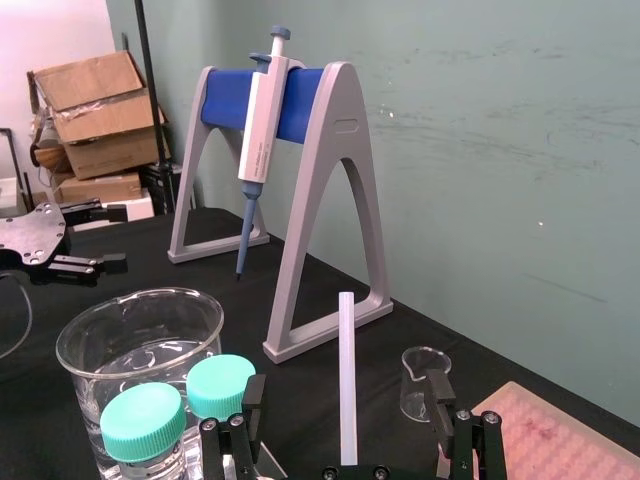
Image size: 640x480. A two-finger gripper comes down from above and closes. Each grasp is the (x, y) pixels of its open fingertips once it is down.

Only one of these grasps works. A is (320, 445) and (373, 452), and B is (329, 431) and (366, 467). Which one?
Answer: A

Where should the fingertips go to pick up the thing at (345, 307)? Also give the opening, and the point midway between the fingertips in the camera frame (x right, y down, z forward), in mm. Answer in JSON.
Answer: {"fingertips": [[322, 373], [373, 370]], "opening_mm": 23, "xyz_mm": [11, 56, 176]}

